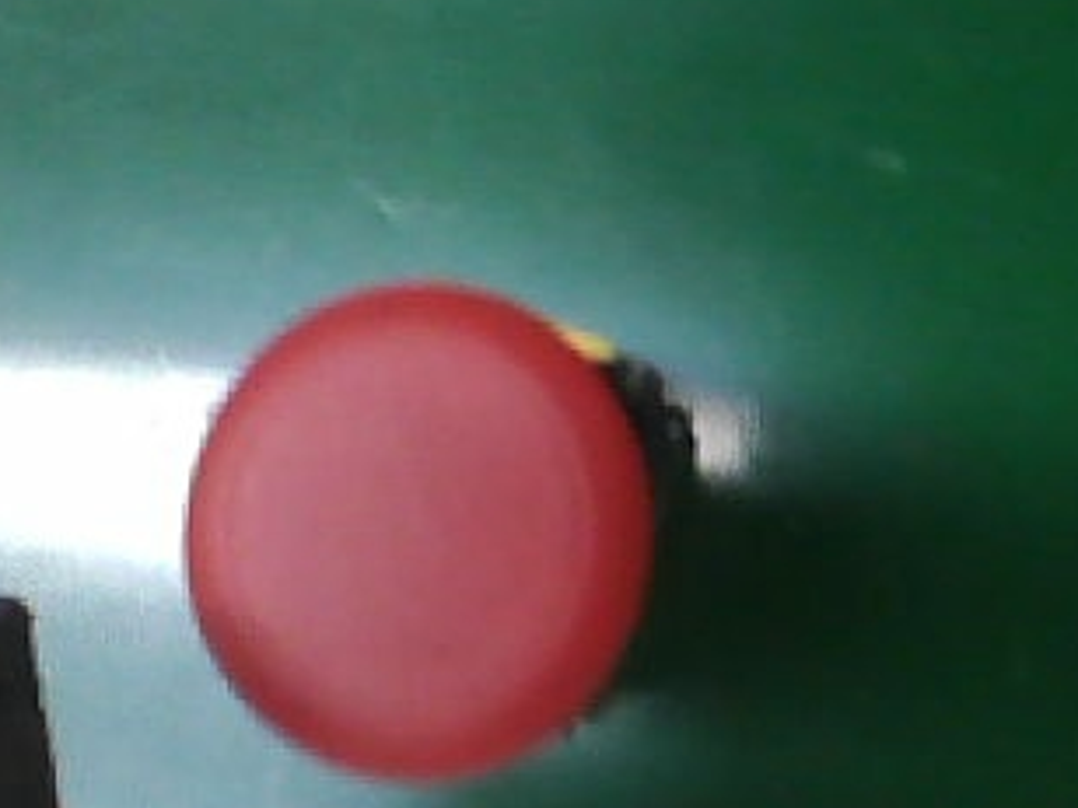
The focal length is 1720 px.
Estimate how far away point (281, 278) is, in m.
0.218
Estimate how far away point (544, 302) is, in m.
0.215
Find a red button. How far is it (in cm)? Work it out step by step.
Location: (425, 498)
Edges: (421, 285), (421, 778)
Span in the image = 778 − 285 = 493 px
True span ≈ 3.2 cm
Distance from the camera = focal length × true span / span in the image = 1720 × 3.2 / 493 = 11.2 cm
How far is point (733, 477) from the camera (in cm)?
20.9
